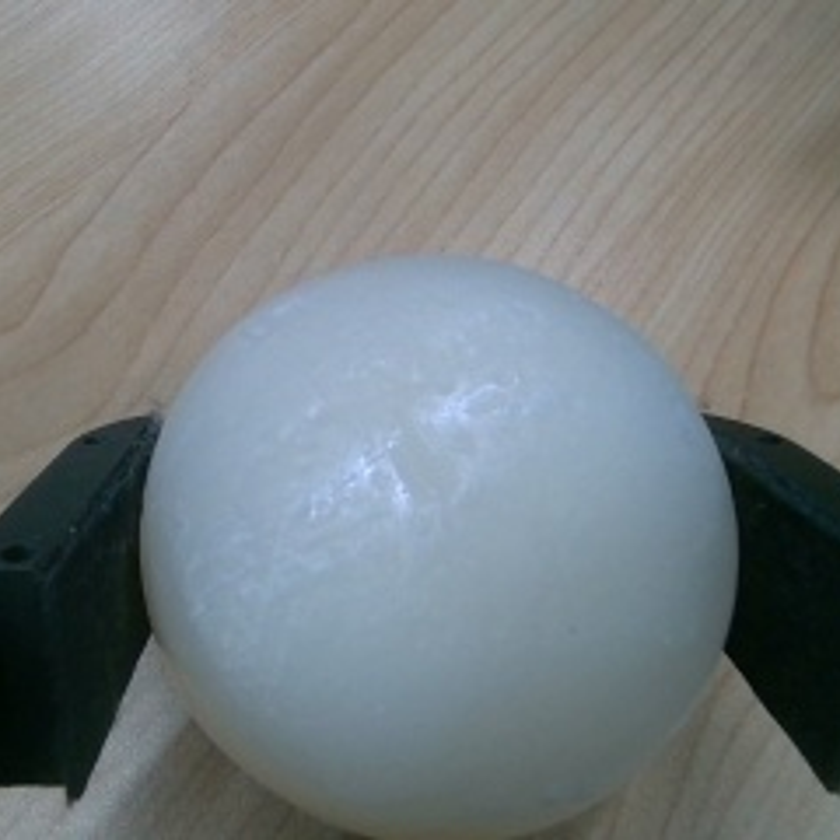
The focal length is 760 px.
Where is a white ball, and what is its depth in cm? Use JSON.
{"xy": [439, 519], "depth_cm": 6.7}
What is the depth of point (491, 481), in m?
0.069
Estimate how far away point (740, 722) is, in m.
0.108
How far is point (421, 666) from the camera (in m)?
0.064
